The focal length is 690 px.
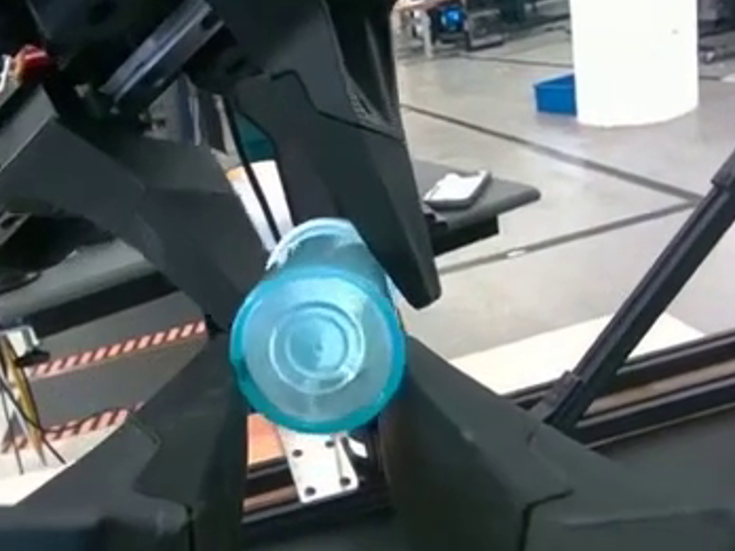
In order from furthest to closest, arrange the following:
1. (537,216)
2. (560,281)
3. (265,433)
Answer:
(537,216) > (560,281) > (265,433)

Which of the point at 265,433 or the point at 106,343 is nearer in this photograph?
the point at 265,433

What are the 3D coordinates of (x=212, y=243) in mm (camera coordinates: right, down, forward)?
(-35, -7, 149)

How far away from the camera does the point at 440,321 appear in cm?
261.0

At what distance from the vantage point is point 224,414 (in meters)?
0.08

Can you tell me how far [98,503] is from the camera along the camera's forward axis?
0.183ft

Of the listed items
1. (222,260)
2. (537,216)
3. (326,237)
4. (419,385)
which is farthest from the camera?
(537,216)

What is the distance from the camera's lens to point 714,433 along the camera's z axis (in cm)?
62.0

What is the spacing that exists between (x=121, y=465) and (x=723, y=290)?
267.4cm

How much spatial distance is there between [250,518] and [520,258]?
2.57 m

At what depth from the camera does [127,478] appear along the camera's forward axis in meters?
0.06

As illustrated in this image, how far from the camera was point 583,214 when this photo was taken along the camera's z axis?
3285 millimetres

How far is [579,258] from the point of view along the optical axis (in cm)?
293.4

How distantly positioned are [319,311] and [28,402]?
1048mm

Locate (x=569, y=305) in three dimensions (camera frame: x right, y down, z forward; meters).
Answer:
(0.701, 0.101, 2.601)

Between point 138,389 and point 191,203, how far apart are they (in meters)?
2.43

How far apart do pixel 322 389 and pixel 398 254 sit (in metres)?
0.05

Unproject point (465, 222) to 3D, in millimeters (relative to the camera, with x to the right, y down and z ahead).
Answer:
(134, -76, 1008)

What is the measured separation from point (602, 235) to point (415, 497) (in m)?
3.16

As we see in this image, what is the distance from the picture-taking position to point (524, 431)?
3.02 inches

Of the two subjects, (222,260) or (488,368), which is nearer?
(222,260)

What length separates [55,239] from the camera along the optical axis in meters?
0.19

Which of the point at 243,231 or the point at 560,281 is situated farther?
the point at 560,281
